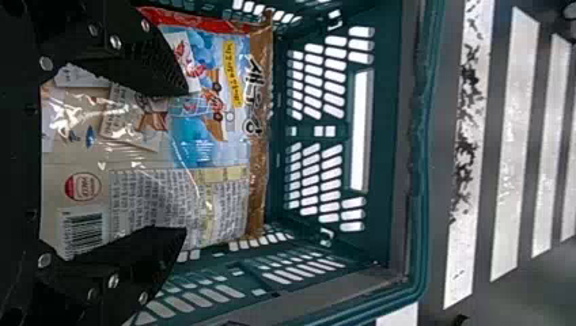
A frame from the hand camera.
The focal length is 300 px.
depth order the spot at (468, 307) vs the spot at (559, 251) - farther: the spot at (559, 251)
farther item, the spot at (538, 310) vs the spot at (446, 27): the spot at (538, 310)
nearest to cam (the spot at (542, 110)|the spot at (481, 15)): the spot at (481, 15)
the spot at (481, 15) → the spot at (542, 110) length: 1.5 meters
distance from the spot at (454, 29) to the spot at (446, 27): 0.1 meters
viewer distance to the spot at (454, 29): 1.8 meters
